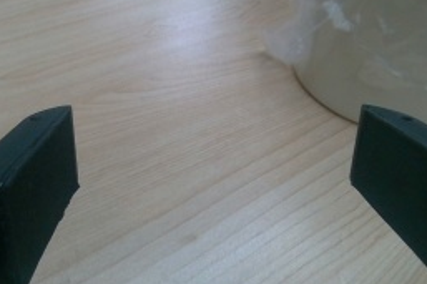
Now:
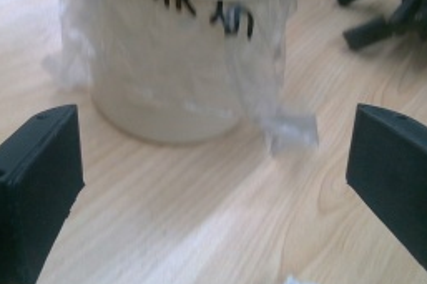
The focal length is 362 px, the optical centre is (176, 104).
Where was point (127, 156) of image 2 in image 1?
[335, 133]
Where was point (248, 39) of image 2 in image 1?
out of view
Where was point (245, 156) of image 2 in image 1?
out of view
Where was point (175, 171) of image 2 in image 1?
hidden
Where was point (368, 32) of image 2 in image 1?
out of view
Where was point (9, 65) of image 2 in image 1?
[212, 35]
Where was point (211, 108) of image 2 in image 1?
out of view
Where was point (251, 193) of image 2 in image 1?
out of view
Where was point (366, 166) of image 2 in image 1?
on the gripper
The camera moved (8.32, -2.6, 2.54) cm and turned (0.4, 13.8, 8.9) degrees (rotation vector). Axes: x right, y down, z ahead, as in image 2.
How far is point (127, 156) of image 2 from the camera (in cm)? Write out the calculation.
Match in image 1: (335, 133)
Lens distortion: small
Corrected for the turn = (335, 133) rotated by (-0.4, -13.8, -8.9) degrees = (242, 117)
Parallax in x = 242 − 127 = 115 px
Pixels from centre = 242 − 176 = 66 px
Depth = (focal length × move right − pixels from centre × move ahead) / parallax = (362 × 8.32 − 66 × 2.54) / 115 = (3011.84 − 167.64) / 115 = 2844.2 / 115 = 24.7 cm
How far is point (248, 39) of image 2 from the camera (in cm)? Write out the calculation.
Match in image 1: out of view, so can't triangulate
Depth by eye ≈ 19.0 cm
